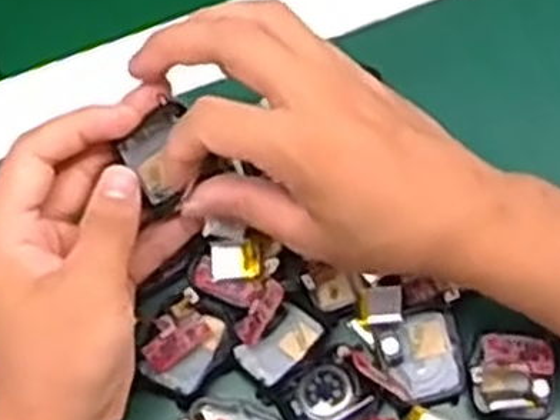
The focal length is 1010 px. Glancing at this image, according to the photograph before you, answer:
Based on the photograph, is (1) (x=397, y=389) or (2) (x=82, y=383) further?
(1) (x=397, y=389)

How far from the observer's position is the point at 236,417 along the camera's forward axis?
0.45m

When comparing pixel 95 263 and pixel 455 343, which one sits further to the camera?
pixel 455 343

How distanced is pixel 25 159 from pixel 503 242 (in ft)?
0.62

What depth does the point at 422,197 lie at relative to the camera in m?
0.39

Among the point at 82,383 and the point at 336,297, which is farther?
the point at 336,297

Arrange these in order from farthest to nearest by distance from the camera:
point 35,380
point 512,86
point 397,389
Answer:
point 512,86 → point 397,389 → point 35,380

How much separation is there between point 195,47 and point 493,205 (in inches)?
5.22

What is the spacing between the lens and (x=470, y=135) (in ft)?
1.73

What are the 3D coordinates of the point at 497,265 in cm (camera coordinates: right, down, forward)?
(8.6, 2.2, 39.4)

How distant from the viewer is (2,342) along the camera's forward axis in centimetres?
39.0

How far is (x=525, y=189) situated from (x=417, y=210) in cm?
4.8

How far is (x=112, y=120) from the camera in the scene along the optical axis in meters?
0.41

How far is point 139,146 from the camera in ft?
1.41

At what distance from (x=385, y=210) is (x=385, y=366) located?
9.2cm

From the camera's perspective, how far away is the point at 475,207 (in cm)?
39.6

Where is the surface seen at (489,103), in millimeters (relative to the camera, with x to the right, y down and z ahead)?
(109, -56, 526)

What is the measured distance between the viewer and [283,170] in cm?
38.2

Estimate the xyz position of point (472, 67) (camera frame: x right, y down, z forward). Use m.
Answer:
(0.100, -0.074, 0.526)

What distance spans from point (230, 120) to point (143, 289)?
0.11 m

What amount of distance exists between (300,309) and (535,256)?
117 mm

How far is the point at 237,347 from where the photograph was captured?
45.9cm

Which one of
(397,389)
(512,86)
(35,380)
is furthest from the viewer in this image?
(512,86)
